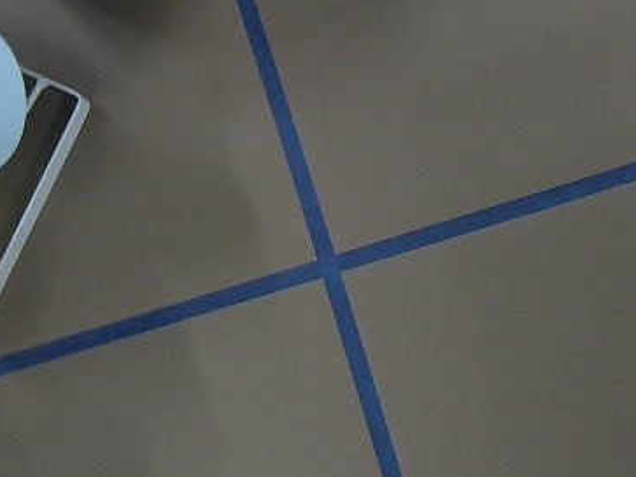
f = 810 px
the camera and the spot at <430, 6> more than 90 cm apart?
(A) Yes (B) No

B

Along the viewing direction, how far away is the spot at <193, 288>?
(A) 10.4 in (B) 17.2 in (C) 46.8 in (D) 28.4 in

B

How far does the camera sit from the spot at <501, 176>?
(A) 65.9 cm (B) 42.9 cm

B

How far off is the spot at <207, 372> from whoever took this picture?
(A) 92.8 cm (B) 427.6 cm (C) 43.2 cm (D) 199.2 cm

C

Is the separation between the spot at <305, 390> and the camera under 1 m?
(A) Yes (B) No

A

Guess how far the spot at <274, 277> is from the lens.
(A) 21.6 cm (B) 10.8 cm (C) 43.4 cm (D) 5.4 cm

C

